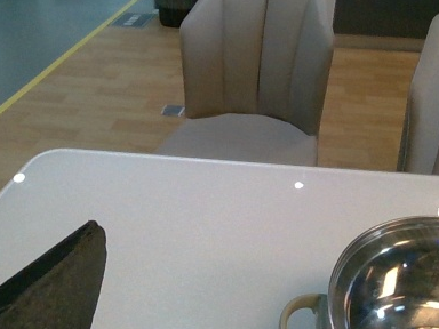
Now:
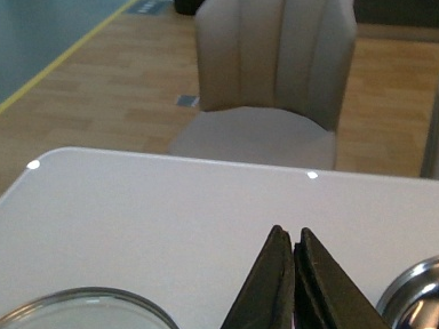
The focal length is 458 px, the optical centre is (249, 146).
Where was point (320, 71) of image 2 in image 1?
[301, 78]
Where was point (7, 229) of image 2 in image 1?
[5, 222]
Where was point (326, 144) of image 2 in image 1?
[307, 147]
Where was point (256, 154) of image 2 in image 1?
[240, 158]
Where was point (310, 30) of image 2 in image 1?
[290, 39]
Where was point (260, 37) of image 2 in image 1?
[242, 46]
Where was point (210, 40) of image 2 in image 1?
[195, 49]
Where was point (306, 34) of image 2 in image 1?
[287, 43]
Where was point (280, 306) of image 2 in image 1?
on the gripper
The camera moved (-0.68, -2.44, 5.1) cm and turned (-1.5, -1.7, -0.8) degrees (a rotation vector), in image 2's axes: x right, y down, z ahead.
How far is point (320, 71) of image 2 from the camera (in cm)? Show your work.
Same point in image 1: (301, 78)
Lens distortion: small
Without the rotation = (301, 78) rotated by (1.5, 1.7, 0.8) degrees = (316, 66)
Disparity in y = 66 - 71 = -5 px, too small to triangulate
Estimated depth ~ 136.0 cm
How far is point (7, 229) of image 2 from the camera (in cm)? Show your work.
Same point in image 1: (5, 222)
Lens distortion: small
Without the rotation = (5, 222) rotated by (1.5, 1.7, 0.8) degrees = (22, 205)
Disparity in y = 205 - 229 = -24 px
Pixels from centre = 205 - 146 = 59 px
Depth = (focal length * move down - pixels from centre * move ahead) / disparity = (458 * (-2.44) - 59 * 5.1) / (-24) = (-1117.52 - 300.9) / (-24) = -1418.42 / (-24) = 59.1 cm
